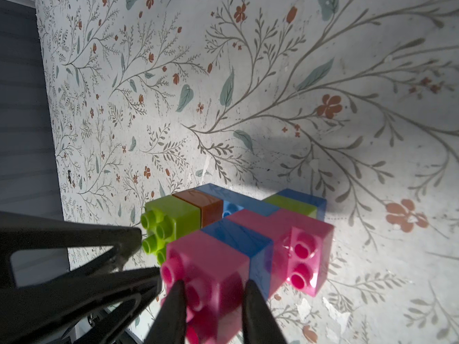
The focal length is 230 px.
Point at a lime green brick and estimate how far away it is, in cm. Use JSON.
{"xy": [284, 202], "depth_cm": 15.6}
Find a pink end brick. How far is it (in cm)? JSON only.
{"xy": [312, 232], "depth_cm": 11.6}
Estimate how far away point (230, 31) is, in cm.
19.5
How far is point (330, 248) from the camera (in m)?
0.121
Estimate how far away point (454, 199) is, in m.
0.117
